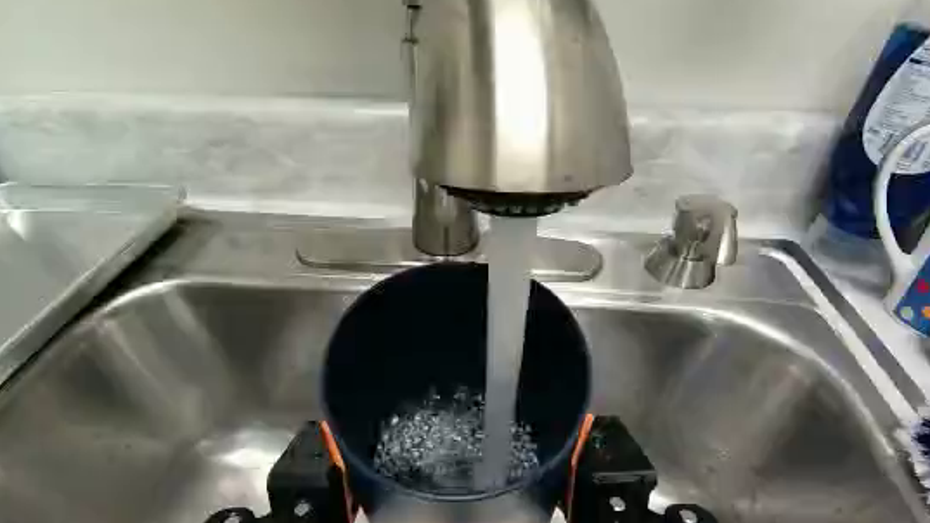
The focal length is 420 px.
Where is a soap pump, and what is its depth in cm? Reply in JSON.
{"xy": [693, 241], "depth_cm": 30.9}
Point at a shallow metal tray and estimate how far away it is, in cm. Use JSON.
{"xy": [35, 284], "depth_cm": 33.4}
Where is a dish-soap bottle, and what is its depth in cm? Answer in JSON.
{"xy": [897, 118], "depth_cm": 28.3}
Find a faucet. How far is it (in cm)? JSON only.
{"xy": [516, 68], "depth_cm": 8.6}
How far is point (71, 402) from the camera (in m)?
0.300
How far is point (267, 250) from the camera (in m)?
0.369
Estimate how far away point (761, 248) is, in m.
0.369
